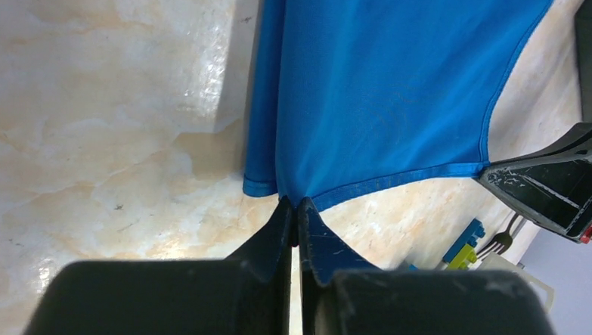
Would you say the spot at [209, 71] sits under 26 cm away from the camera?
Yes.
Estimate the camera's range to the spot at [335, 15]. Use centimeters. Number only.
14.0
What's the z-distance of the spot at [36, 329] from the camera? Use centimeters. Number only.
3.0
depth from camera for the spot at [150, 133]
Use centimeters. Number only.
12.4
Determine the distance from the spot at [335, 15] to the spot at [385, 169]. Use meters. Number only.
0.114
